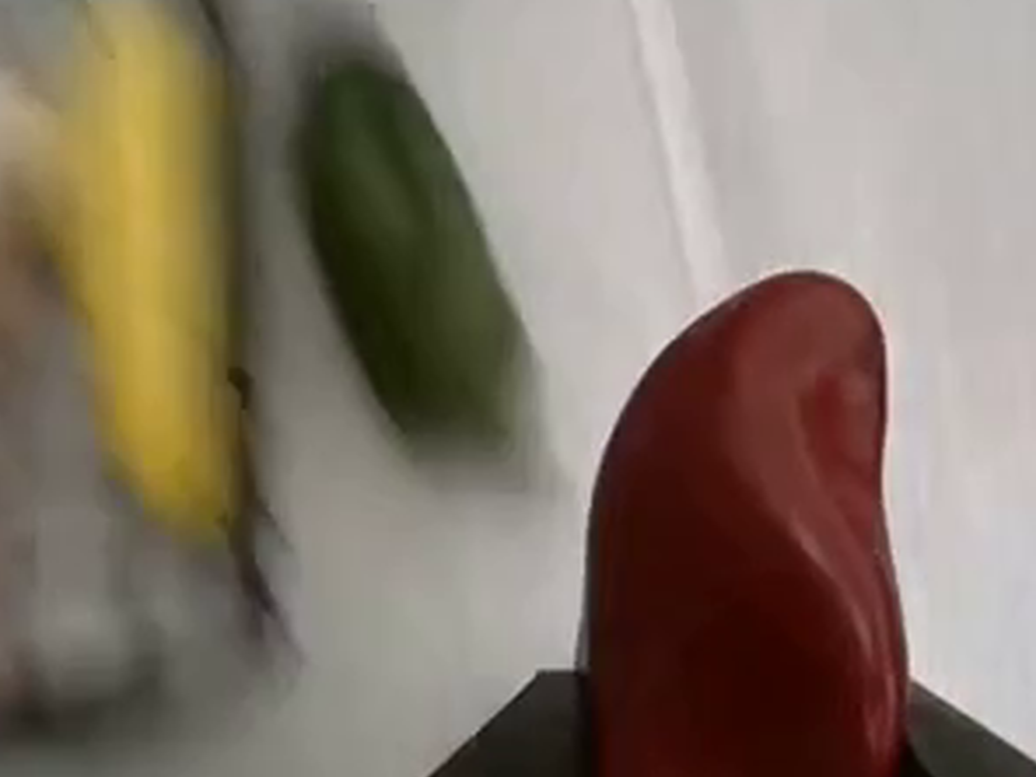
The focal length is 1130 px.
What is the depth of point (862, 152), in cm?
30.6
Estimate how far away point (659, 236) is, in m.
0.298
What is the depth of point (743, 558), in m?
0.087
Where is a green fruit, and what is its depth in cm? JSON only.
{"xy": [418, 292], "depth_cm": 25.7}
